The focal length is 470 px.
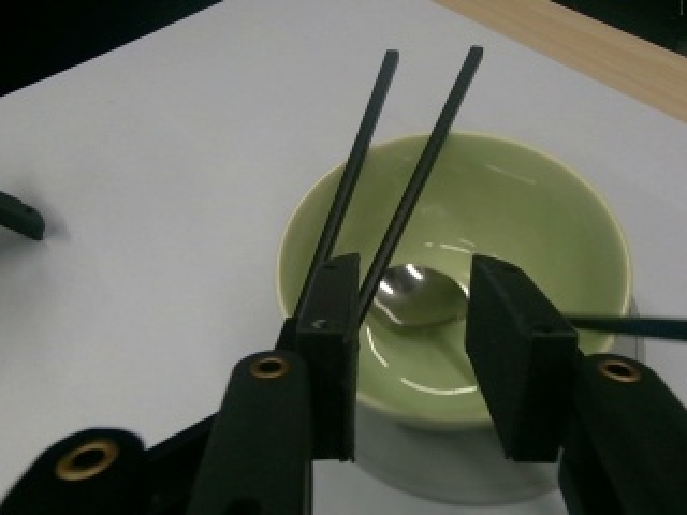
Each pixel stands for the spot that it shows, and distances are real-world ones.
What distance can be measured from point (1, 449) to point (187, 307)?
101mm

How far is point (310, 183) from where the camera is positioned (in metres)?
0.290

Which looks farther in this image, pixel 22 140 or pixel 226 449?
pixel 22 140

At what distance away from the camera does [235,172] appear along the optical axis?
0.304 metres

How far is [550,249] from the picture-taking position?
0.631 ft

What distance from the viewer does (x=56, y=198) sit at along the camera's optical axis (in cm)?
31.4

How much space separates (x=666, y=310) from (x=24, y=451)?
0.992ft

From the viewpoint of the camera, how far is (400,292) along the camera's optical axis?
21.0 cm

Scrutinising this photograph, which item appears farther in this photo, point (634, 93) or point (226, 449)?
point (634, 93)

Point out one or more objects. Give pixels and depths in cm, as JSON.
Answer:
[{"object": "metal spoon", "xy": [419, 295], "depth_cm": 20.7}]

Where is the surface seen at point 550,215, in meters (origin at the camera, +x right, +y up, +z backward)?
(0.086, 0.017, -0.189)

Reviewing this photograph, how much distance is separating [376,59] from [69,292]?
26.4 centimetres

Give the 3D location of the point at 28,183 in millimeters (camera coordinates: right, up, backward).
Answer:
(-213, 50, -326)

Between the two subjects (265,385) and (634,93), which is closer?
(265,385)

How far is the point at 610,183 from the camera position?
25.9 centimetres

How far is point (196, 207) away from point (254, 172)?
4.2 cm

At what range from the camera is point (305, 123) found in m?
0.323

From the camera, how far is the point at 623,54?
0.360m
